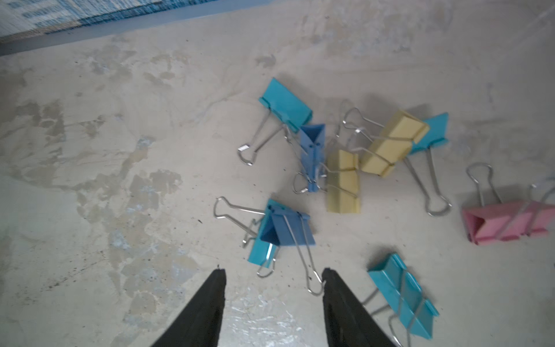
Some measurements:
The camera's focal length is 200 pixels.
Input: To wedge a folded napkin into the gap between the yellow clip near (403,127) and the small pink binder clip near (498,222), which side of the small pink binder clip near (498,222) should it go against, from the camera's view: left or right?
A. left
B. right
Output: A.
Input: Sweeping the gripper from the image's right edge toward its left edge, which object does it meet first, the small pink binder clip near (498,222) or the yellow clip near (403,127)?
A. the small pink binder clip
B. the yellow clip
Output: A.
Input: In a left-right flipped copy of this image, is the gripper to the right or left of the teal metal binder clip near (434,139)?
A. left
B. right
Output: B.
